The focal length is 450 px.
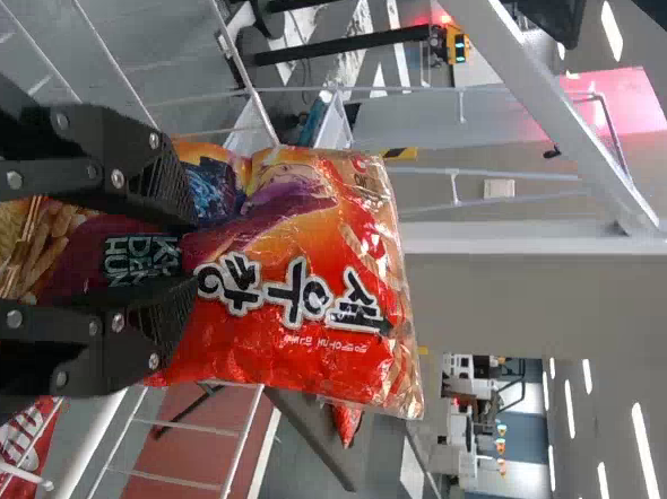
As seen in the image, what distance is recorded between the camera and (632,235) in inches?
9.69

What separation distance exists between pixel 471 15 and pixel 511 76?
0.110 feet

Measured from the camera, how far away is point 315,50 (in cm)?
217.7

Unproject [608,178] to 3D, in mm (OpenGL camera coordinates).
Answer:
(140, 36, -221)

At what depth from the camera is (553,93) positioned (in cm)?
19.4

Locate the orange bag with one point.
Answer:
[320,273]

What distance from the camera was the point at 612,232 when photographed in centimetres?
25.3

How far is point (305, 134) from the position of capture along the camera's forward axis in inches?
111.60

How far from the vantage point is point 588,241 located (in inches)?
10.21

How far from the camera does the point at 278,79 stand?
2.618 meters

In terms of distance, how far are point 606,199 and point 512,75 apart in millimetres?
90

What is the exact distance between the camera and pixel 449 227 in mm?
301

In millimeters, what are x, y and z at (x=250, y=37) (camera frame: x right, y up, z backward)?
(-423, 1086, -2274)
